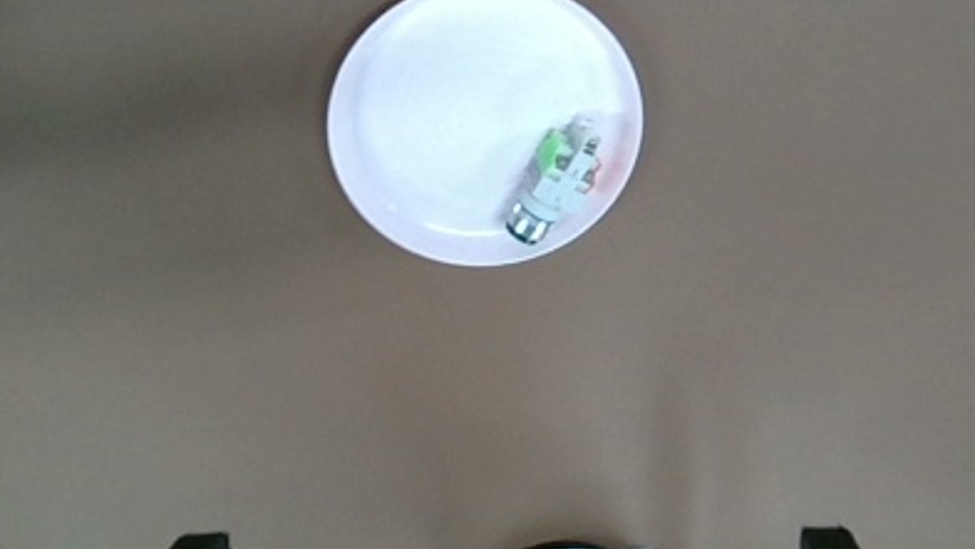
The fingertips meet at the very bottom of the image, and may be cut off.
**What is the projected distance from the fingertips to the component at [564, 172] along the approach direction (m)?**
Approximately 0.413 m.

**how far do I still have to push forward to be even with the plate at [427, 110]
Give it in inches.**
Around 16.3 in forward.

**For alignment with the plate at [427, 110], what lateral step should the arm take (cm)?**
Just about 7.5 cm to the left.

